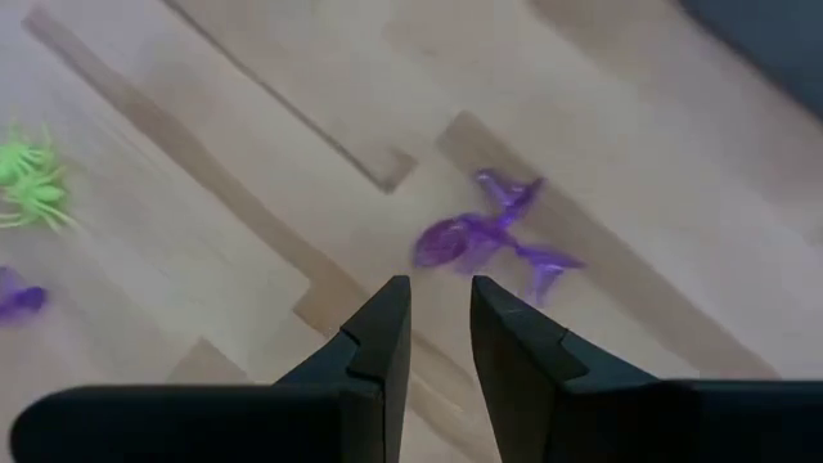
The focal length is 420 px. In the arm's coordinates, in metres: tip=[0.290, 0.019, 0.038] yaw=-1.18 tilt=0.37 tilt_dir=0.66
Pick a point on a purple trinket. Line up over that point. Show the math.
Purple trinket: pixel (495, 241)
Spot straight below the gripper: (450, 278)
Offset right in the picture ~ 0.017 m
Offset up in the picture ~ 0.015 m
Picture right, in the arm's axes = (cos(yaw), sin(yaw)) = (cos(-1.18), sin(-1.18)) = (0.381, -0.925)
Picture up, in the arm's axes = (-sin(yaw), cos(yaw)) = (0.925, 0.381)
Move = offset right * picture right + offset up * picture up = 0.017 * (0.381, -0.925) + 0.015 * (0.925, 0.381) = (0.020, -0.010) m
Goal = tip + move = (0.290, 0.019) + (0.020, -0.010) = (0.310, 0.009) m
Distance to move = sqrt(0.020**2 + (-0.010)**2) = 0.022 m
Already lined up (within 0.02 m)? 0.022 >= 0.02, so no
